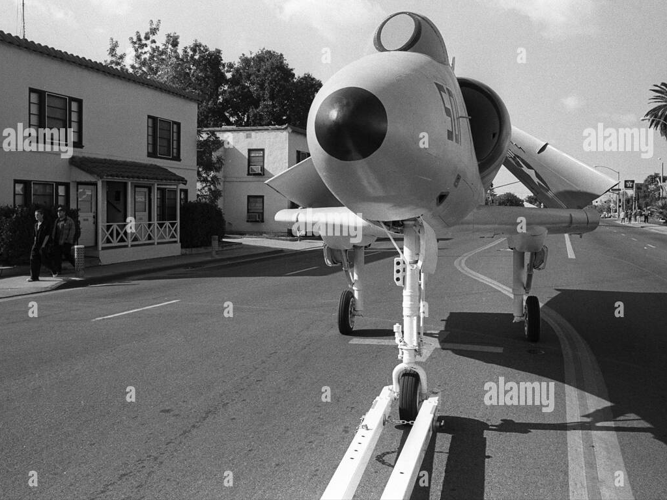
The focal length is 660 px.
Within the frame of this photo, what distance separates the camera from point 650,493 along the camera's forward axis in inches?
175

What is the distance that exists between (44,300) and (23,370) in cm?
664

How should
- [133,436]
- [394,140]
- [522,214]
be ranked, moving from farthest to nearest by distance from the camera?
[522,214] > [133,436] > [394,140]

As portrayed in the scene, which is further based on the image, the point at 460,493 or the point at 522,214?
the point at 522,214

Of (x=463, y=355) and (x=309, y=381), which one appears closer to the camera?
(x=309, y=381)

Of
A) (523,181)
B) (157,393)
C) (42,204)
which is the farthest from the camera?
(42,204)

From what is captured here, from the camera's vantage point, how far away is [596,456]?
5.11 meters

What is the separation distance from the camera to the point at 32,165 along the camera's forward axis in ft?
66.3

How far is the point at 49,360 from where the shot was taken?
819 cm

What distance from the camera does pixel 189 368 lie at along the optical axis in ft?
25.5

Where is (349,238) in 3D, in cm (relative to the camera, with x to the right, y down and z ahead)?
(22, -16, 894)

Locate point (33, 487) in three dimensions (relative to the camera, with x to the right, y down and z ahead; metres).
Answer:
(-2.04, 1.62, 4.43)

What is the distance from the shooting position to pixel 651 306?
13282 mm

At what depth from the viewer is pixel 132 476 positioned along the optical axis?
15.2 ft

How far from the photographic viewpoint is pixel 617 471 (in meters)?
4.82

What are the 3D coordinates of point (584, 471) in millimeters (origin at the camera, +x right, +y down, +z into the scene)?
(1836, 1617, 4801)

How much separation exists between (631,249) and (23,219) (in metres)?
25.4

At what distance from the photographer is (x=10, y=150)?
19.3 metres

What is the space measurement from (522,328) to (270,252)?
1843 centimetres

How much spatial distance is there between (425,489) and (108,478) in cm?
222

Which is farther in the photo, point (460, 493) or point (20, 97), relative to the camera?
point (20, 97)

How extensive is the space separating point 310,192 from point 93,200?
1761 centimetres

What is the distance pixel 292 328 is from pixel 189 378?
315 centimetres
